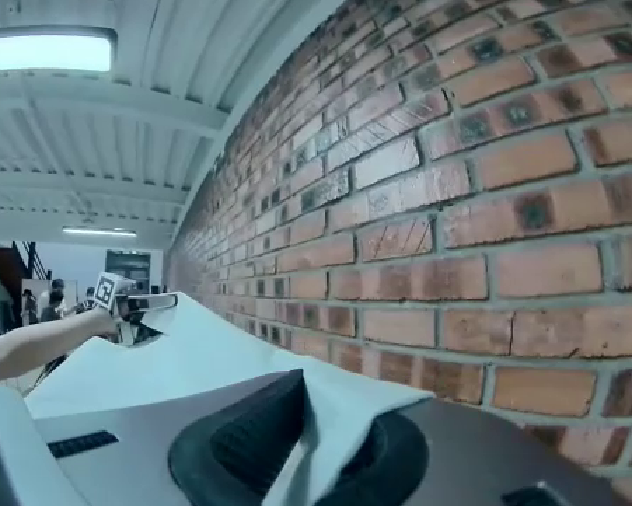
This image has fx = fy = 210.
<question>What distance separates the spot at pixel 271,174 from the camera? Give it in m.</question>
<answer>0.593 metres</answer>
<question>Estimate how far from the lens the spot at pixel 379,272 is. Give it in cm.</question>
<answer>30.5 centimetres</answer>
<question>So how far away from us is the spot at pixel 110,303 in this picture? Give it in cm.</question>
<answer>30.4 centimetres</answer>
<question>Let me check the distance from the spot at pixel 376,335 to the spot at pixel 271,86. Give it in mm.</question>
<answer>898 millimetres</answer>
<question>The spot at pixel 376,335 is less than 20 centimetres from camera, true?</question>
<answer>Nope</answer>
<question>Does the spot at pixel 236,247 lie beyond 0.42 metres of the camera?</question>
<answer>Yep</answer>
